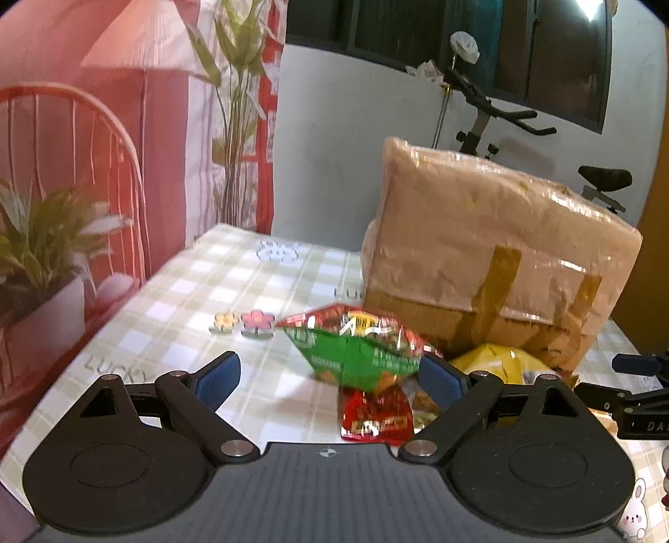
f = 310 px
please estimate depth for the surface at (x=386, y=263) around 28.0 cm
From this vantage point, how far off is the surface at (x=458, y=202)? around 23.5 cm
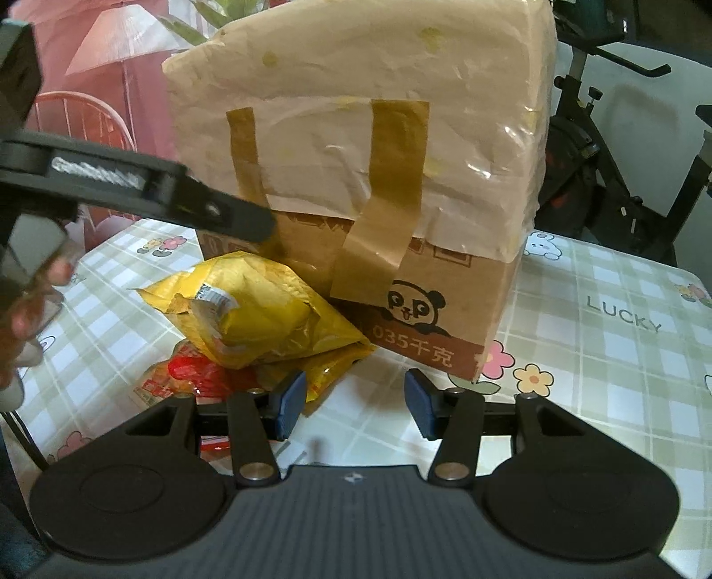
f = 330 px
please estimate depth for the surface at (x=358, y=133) around 15.0 cm
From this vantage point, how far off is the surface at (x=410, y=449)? around 17.4 cm
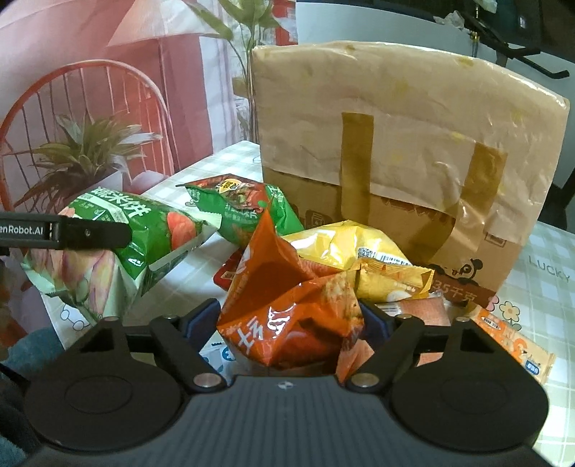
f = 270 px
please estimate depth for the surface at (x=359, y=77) around 17.7 cm
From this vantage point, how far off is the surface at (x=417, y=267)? around 15.7 cm
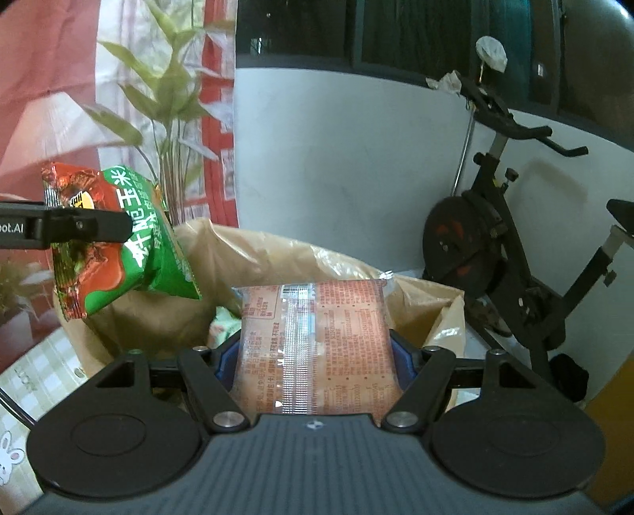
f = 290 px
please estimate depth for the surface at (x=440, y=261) around 129.0 cm
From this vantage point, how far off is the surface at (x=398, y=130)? around 117.3 cm
